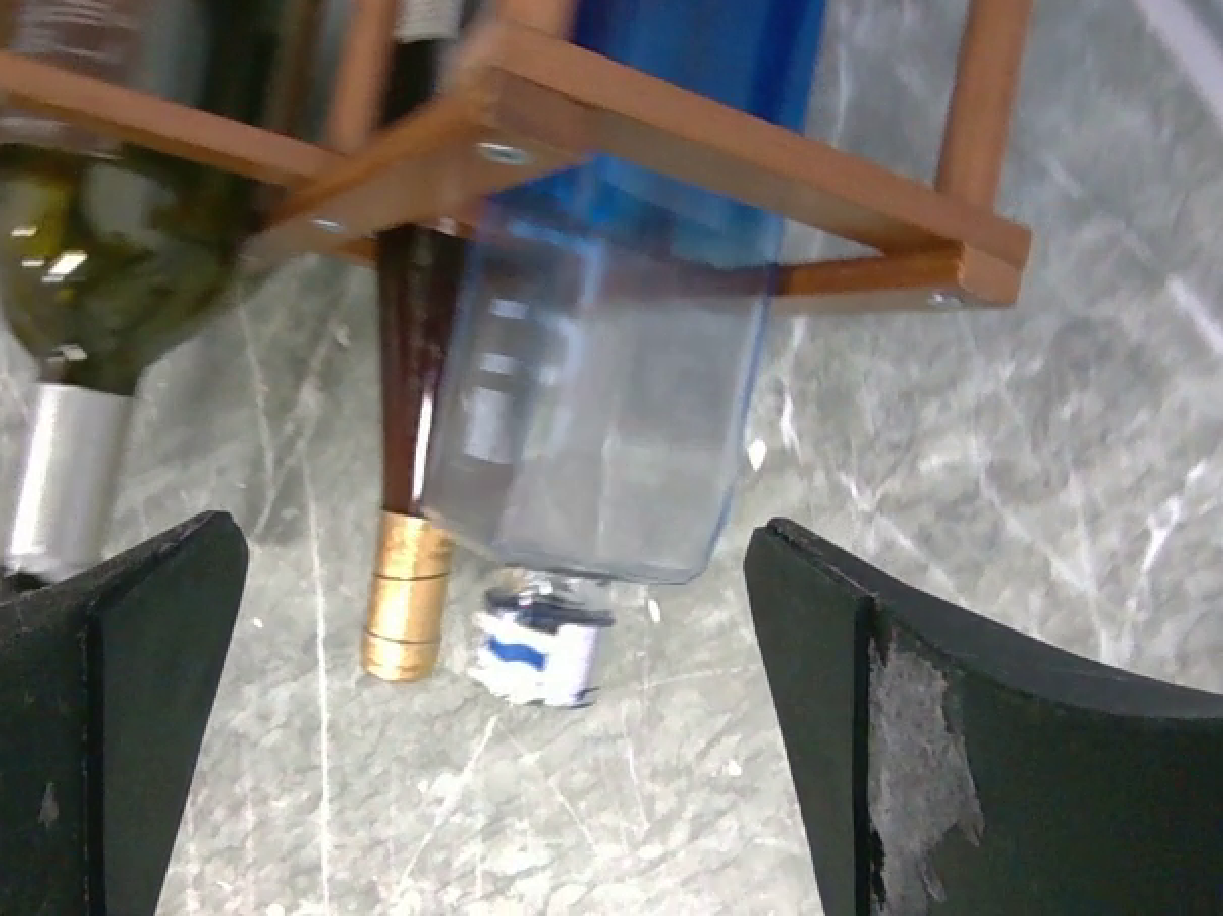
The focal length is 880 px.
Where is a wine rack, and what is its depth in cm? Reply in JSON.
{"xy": [539, 107], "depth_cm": 13.9}
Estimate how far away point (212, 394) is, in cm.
43.0
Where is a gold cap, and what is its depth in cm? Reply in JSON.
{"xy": [414, 551], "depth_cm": 30.9}
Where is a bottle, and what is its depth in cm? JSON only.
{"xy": [124, 220], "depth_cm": 24.3}
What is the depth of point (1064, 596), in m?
0.31
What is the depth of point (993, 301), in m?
0.18
